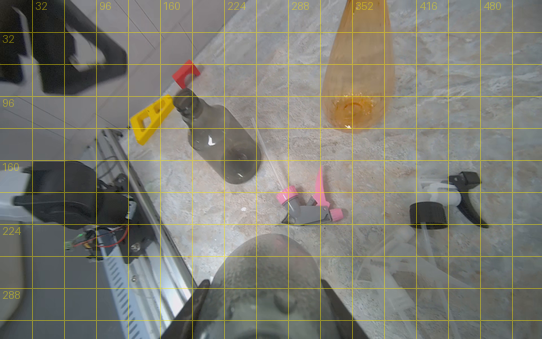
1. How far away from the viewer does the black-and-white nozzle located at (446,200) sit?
21.5 cm.
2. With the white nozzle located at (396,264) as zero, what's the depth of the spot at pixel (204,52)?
30.2 cm.
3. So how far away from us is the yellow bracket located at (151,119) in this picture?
47.0 cm.
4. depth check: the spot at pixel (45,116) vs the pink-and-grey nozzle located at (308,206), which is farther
The spot at pixel (45,116).
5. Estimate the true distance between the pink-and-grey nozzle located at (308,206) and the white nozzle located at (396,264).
11.6 cm.
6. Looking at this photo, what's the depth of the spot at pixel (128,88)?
54.0 cm.
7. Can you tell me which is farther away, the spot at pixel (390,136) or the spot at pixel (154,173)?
The spot at pixel (154,173).
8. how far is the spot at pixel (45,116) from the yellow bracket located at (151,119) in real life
26.1 cm.
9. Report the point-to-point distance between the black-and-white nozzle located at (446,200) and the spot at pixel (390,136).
10.3 cm.
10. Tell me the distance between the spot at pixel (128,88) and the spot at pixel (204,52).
23.8 cm.
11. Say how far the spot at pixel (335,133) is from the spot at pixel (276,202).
14.3 cm.
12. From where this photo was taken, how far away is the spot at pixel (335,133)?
30.9 cm.
